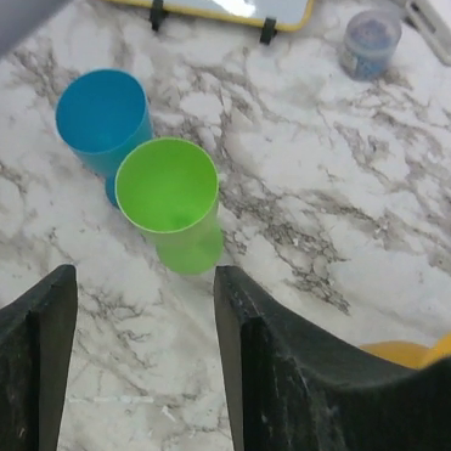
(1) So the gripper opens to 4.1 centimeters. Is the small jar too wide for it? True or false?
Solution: true
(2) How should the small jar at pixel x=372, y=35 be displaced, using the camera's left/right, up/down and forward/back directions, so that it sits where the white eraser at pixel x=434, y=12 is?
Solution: right by 8.0 centimeters / up by 3.4 centimeters / forward by 1.7 centimeters
